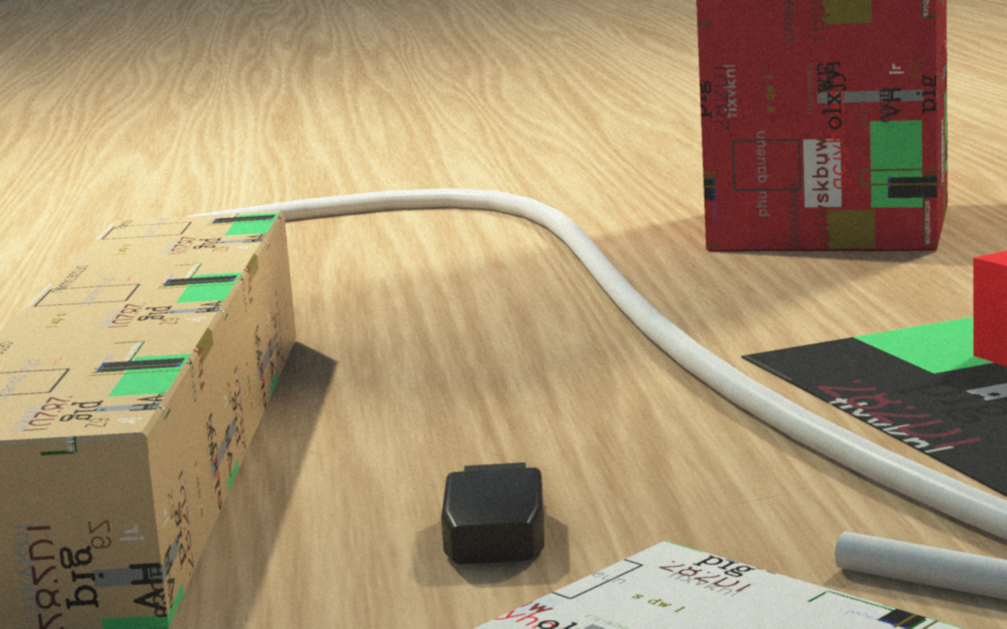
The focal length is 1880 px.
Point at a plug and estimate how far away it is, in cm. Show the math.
Position in the image: (493, 513)
Endpoints: (441, 516), (543, 510)
Size in pixels = √((543 − 441)² + (516 − 510)²) = 102 px
Actual size ≈ 1.9 cm
Distance = focal length × actual size / size in pixels = 1880 × 1.9 / 102 = 35.0 cm
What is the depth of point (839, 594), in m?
0.303
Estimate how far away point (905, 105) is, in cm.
55.5
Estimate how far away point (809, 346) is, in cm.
47.3
